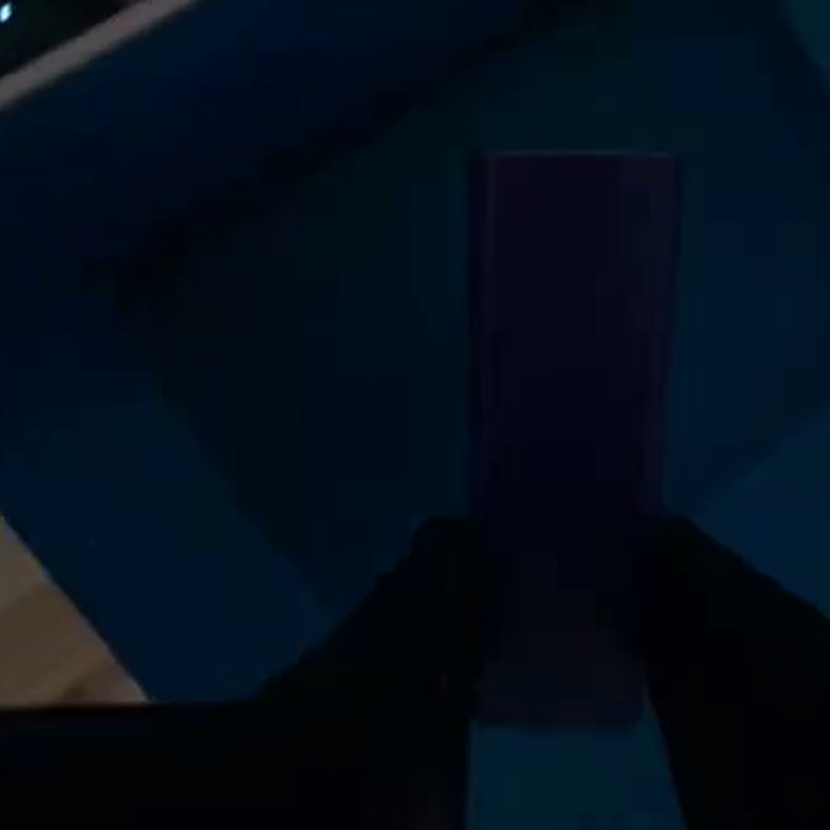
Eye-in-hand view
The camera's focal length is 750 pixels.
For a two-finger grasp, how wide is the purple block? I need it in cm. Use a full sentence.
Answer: In reality, the purple block is 2.4 centimeters wide.
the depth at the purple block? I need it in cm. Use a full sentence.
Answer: From the lens, the purple block is about 8.5 centimeters away.
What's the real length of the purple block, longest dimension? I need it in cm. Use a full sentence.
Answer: In real life, the purple block is about 7.2 centimeters long.
